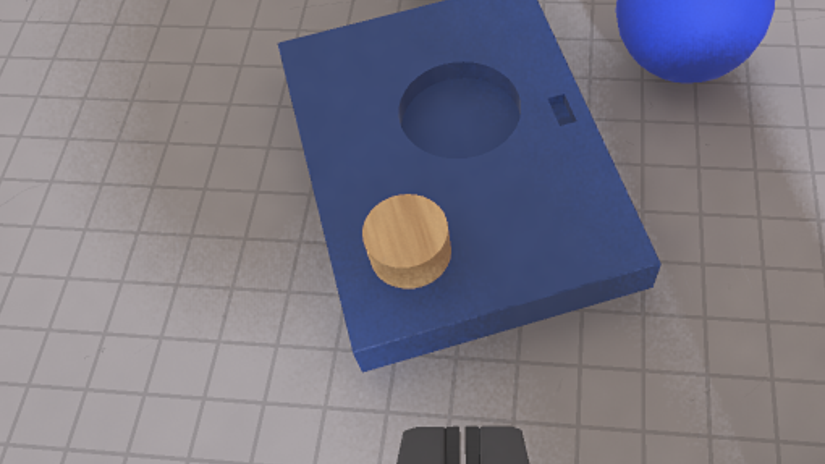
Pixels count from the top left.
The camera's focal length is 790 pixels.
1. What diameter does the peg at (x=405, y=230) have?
~0.027m
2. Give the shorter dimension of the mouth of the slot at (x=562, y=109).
~0.007m
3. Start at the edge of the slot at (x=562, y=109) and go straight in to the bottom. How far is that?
~0.005m
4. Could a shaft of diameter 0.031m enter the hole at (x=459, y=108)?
yes
